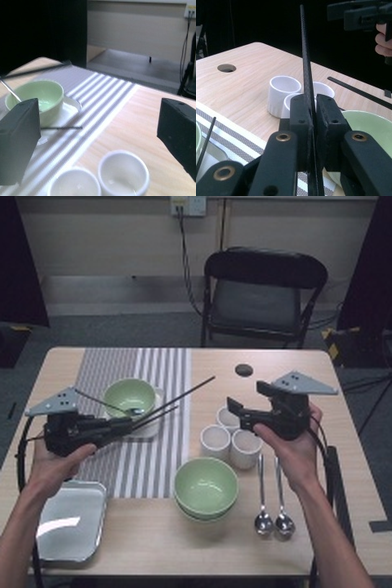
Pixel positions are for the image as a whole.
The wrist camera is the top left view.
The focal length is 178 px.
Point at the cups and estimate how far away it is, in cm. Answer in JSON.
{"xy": [123, 171], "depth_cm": 25.0}
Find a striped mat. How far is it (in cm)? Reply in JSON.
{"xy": [103, 99], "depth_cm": 44.9}
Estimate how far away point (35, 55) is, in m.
1.462
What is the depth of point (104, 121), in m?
0.389
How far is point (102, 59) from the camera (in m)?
2.071
